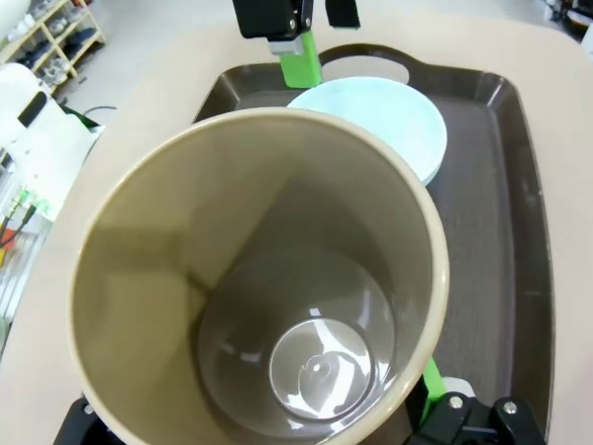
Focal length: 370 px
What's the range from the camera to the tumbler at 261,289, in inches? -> 6
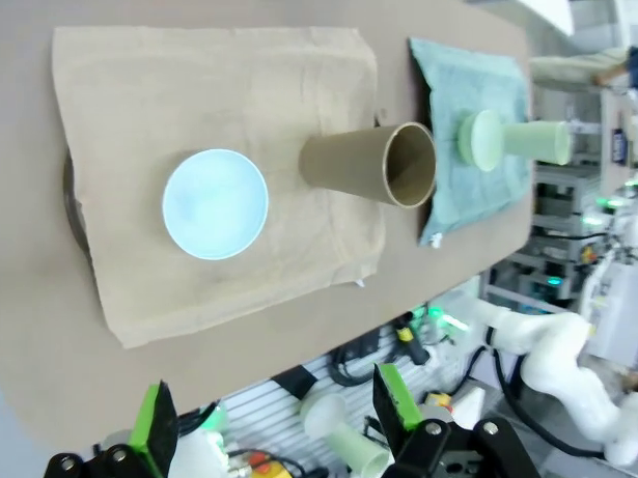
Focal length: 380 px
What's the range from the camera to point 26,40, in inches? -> 10
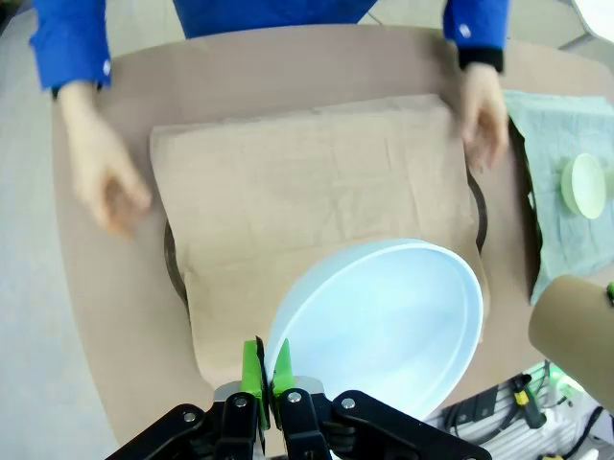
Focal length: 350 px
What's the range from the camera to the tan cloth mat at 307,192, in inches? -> 17
